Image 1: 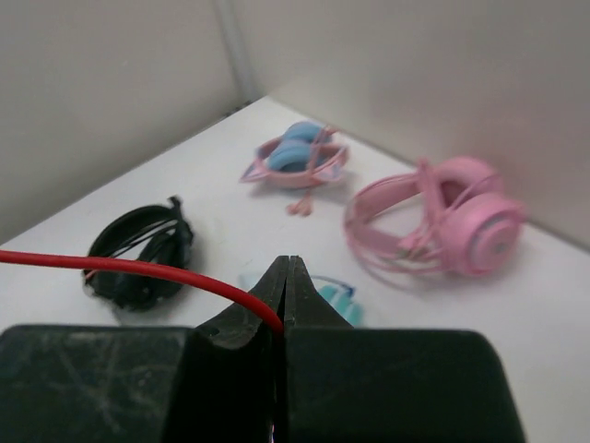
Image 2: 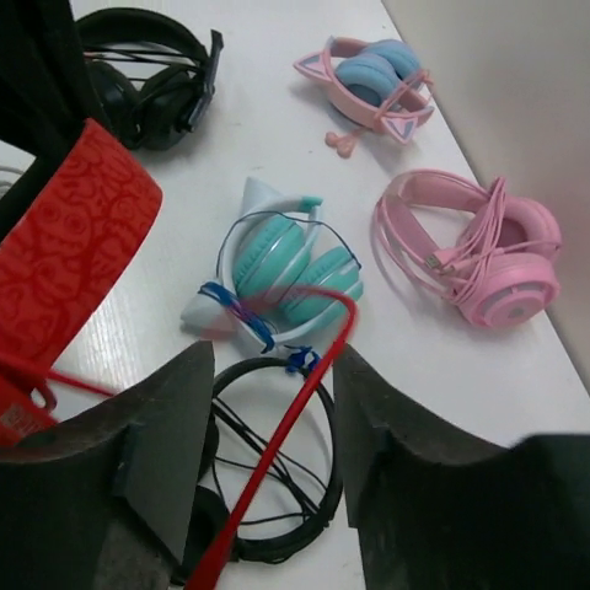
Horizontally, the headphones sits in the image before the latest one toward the right.
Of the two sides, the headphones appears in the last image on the right.
